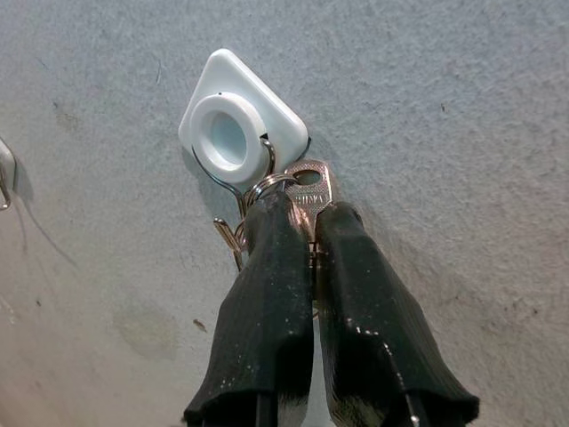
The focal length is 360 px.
Tell me the distance between the white hook at (233, 133) and the surface at (120, 115). -> approximately 0.070 m
Report the point-to-point distance between the surface at (344, 123) and the surface at (170, 325). -> approximately 0.166 m
So how far away from us is the white hook at (233, 133) in this picture? -> approximately 0.123 m
Order the surface at (396, 108) and the surface at (170, 325) by distance to the camera: which is closest? -> the surface at (396, 108)
Depth to the surface at (76, 217), please. -> approximately 0.222 m
